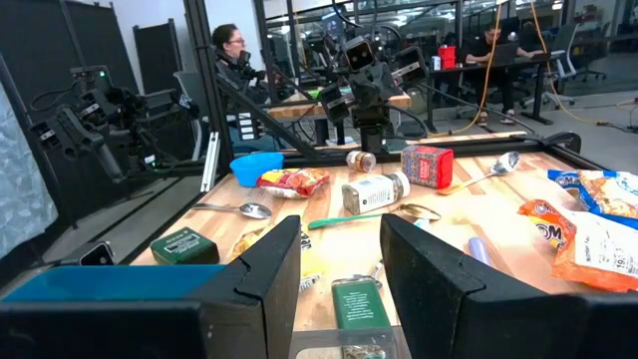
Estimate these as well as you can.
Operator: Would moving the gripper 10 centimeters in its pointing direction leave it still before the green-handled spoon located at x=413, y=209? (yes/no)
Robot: yes
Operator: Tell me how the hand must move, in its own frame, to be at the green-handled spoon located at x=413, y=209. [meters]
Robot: right 0.132 meters, down 0.161 meters and forward 0.344 meters
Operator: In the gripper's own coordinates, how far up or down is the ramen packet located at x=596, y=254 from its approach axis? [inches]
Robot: down 4.5 inches
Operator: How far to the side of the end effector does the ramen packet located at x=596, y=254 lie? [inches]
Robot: right 9.6 inches
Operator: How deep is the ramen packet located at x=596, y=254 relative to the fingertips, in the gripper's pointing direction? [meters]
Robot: 0.154 meters
